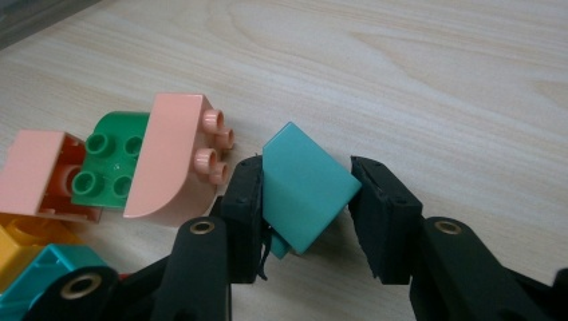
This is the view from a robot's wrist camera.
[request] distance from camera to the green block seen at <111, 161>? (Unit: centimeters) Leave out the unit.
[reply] 11.5
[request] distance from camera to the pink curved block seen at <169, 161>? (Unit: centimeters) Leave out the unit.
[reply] 10.0
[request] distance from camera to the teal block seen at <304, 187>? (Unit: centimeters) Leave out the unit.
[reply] 8.9
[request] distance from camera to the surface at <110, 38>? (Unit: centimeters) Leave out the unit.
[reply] 16.3
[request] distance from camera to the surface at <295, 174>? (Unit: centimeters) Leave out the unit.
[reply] 9.0
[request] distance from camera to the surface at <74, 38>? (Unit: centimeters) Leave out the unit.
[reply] 16.6
